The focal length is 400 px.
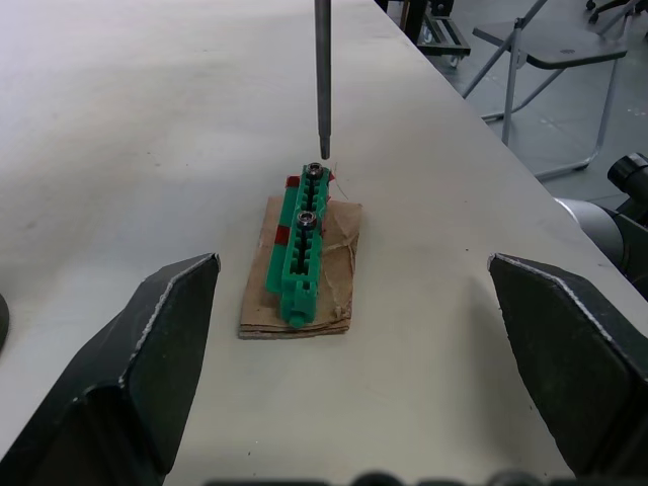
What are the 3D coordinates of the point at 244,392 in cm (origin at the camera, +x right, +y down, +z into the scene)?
(-1.7, 3.2, 8.4)

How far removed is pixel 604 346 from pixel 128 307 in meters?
0.080

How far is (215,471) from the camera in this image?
0.072 meters

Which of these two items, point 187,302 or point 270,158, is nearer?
point 187,302

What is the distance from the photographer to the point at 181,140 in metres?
0.151

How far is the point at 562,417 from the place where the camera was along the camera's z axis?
70mm

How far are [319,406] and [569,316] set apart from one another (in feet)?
0.165

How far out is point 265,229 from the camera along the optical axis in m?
0.115

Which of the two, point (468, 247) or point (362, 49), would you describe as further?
point (362, 49)

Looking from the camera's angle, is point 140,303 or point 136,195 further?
point 136,195

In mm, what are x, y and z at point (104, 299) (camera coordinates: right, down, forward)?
(-55, 14, 100)

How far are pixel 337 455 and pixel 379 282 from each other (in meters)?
0.043

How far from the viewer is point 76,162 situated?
14.0 centimetres

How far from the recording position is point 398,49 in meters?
0.217

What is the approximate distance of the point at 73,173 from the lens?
0.136 m

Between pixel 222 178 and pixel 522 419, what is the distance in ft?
0.358

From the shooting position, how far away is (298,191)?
0.110m
